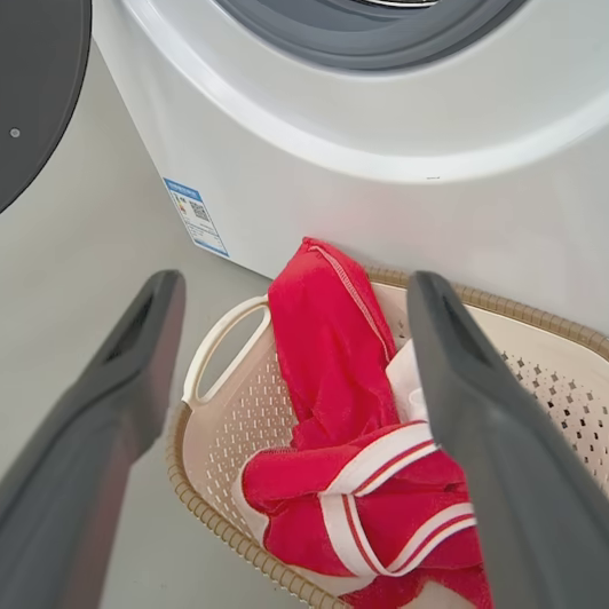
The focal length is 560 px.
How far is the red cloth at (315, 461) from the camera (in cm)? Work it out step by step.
Physical size: about 12.4 cm
Edges: (244, 496), (400, 421)
Size in the image = sqrt((400 - 244)^2 + (496 - 421)^2) = 173 px
Distance = focal length * physical size / size in the image = 560 * 12.4 / 173 = 40.1 cm
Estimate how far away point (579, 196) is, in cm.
32.6
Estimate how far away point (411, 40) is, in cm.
35.9
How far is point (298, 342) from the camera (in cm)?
48.9
